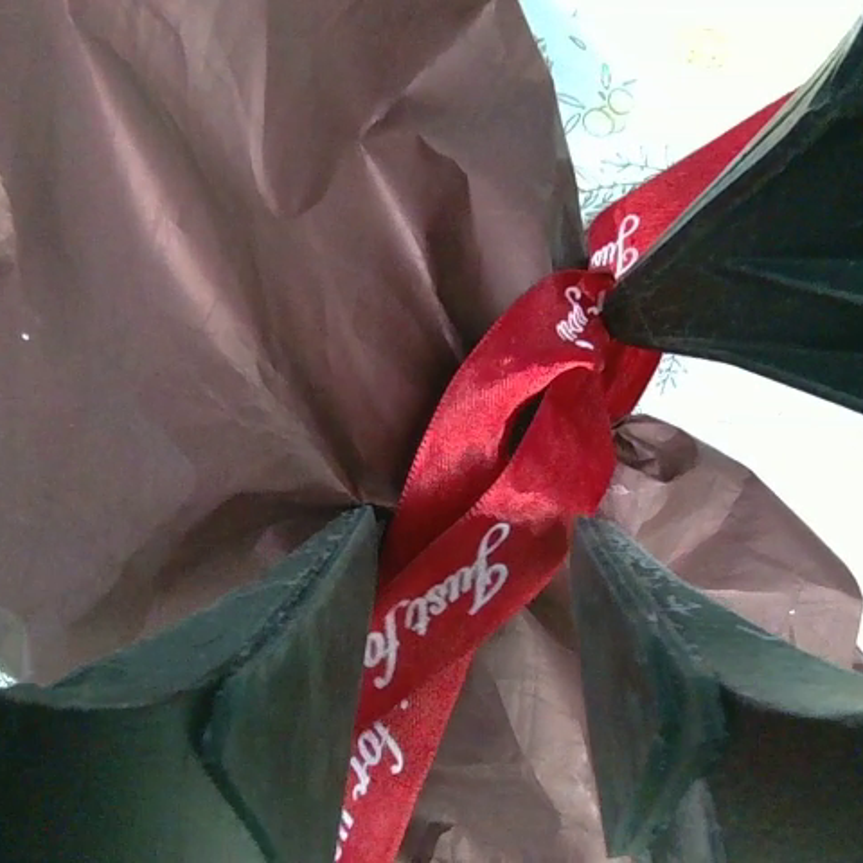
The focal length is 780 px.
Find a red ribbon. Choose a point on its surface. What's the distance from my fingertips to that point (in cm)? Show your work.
Where the fingertips would meet: pixel (472, 537), depth ≈ 14.9 cm
Red ribbon: pixel (515, 466), depth ≈ 14.7 cm
Forward = object depth − fingertip depth = 14.7 − 14.9 = -0.2 cm
Right of the fingertips ≈ 0.8 cm
Down from the fingertips ≈ -1.4 cm
Straight-line distance = √(forward² + right² + down²) = √((-0.2)² + 0.8² + (-1.4)²) = 1.6 cm
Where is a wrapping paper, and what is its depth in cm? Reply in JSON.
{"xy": [144, 232], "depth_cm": 12.2}
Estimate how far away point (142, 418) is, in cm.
12.7
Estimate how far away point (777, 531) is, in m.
0.181
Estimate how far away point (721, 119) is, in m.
0.238
